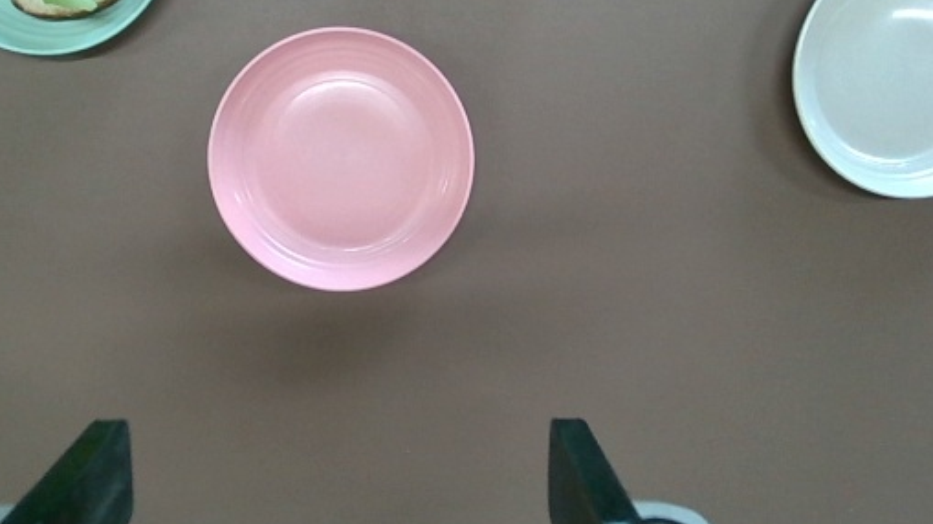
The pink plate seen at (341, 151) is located 39.3 cm from the end effector's fingertips.
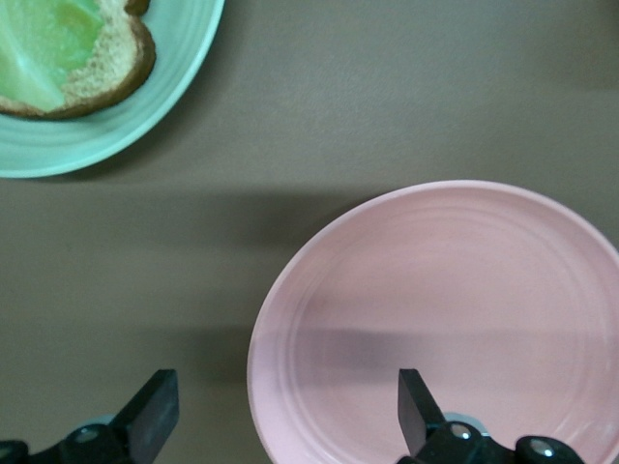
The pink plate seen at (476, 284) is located 10.9 cm from the end effector's fingertips.
